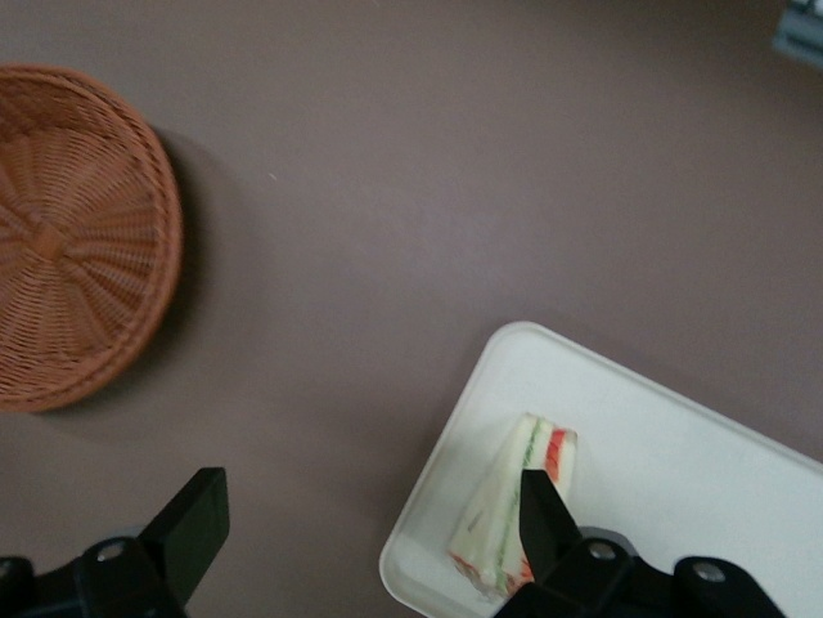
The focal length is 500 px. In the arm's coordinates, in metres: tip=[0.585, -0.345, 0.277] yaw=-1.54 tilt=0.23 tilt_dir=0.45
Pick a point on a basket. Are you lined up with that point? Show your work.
Basket: at (79, 240)
Spot straight below the gripper: (429, 389)
Error right in the image ≈ -0.316 m
Error up in the image ≈ 0.138 m
Image right, in the arm's axes = (cos(yaw), sin(yaw)) = (cos(-1.54), sin(-1.54)) = (0.031, -1.000)
Image up, in the arm's axes = (-sin(yaw), cos(yaw)) = (1.000, 0.031)
Move = error right * image right + error up * image up = -0.316 * (0.031, -1.000) + 0.138 * (1.000, 0.031) = (0.128, 0.320) m
Goal = tip + move = (0.585, -0.345) + (0.128, 0.320) = (0.713, -0.025) m
Distance to move = sqrt(0.128^2 + 0.320^2) = 0.345 m
Lined up (within 0.02 m)? 0.345 >= 0.02, so no
